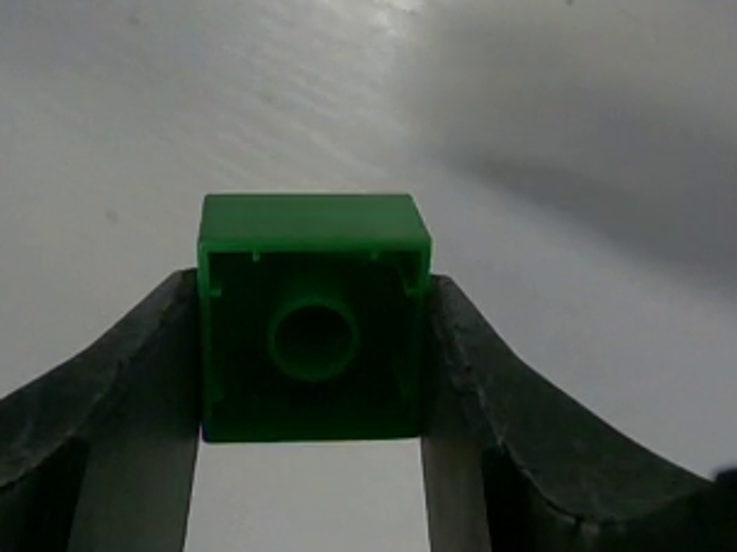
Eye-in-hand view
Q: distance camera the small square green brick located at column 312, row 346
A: 5.2 inches
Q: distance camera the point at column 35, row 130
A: 8.8 inches
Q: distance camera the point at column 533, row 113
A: 7.2 inches
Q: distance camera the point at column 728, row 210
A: 7.1 inches
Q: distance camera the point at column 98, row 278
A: 9.5 inches
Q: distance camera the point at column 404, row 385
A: 5.3 inches
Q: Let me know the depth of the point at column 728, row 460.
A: 8.2 inches
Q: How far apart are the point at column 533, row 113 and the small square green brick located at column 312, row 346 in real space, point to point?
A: 3.0 inches
